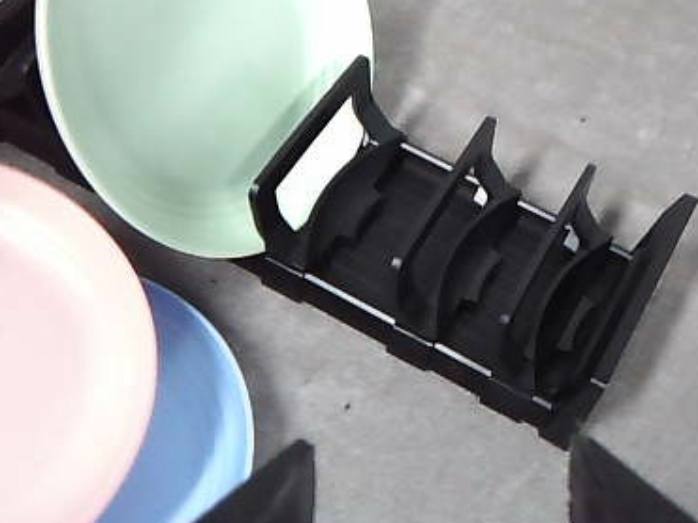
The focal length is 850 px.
distance camera the green plate at pixel <190, 29>
Answer in a sentence.
It's roughly 0.431m from the lens.
Looking at this photo, what's the depth of the point at <454, 324>? Tell me briefly.
Somewhere near 0.437m.
What distance separates the point at <32, 448> from the camera? Answer in a sentence.
I'd say 0.392m.
Pick the nearer of the point at <629, 326> and the point at <659, 330>. Tell me briefly.
Going with the point at <629, 326>.
